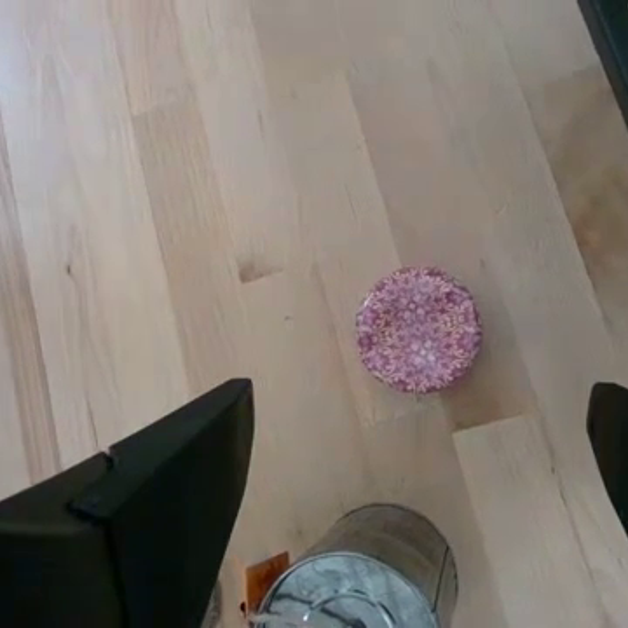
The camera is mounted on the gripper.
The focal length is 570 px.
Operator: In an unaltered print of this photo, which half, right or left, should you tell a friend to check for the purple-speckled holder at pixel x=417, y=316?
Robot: right
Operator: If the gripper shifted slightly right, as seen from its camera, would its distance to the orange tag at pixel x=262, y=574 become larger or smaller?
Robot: larger
